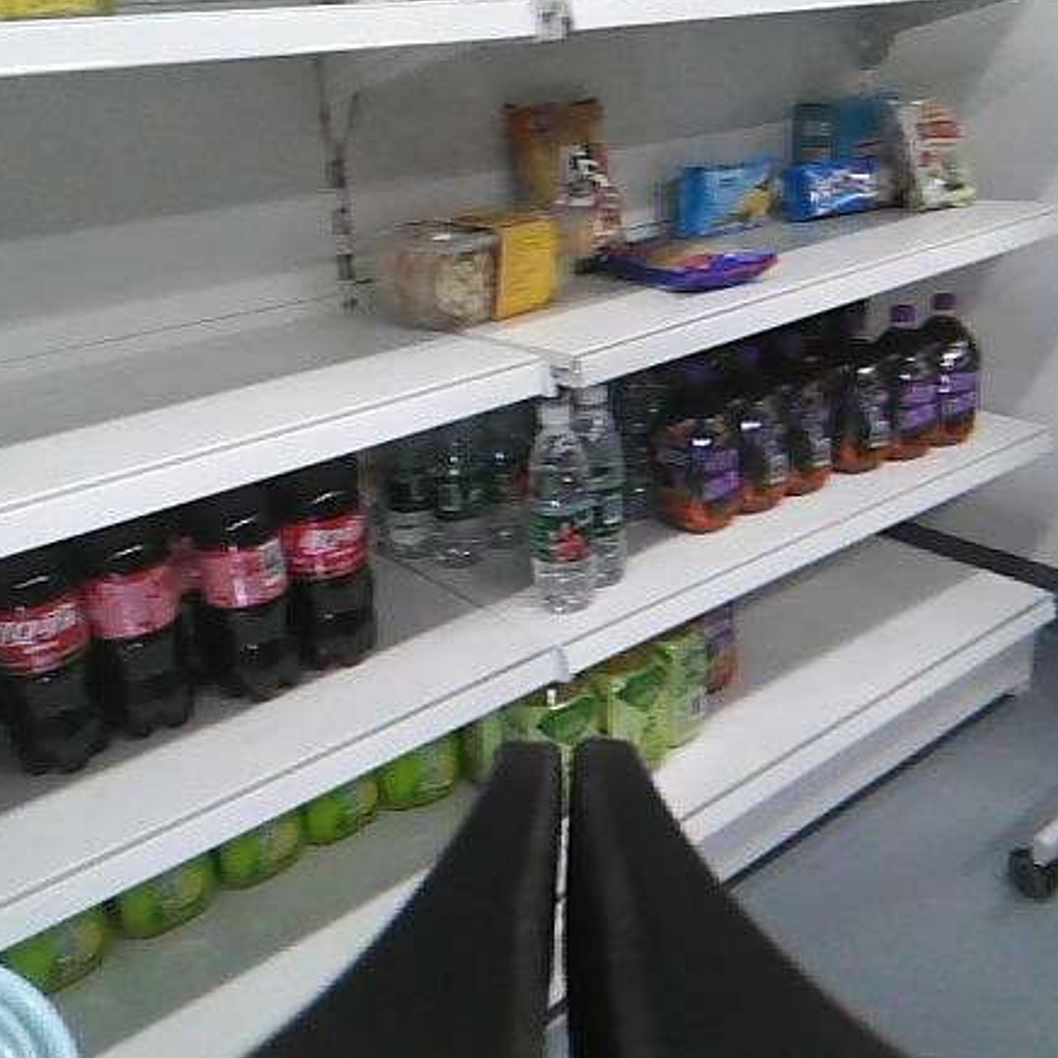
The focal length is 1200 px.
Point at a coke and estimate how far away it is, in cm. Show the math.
Pixel: (323, 531)
Edges: (290, 567), (364, 558)
Apparent size = √((364 − 290)² + (567 − 558)²) = 75 px
Real size ≈ 6.9 cm
Depth = focal length × real size ÷ apparent size = 1200 × 6.9 ÷ 75 = 110.4 cm
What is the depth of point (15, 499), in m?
0.822
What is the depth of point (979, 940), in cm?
137.1
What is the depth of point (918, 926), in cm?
140.0
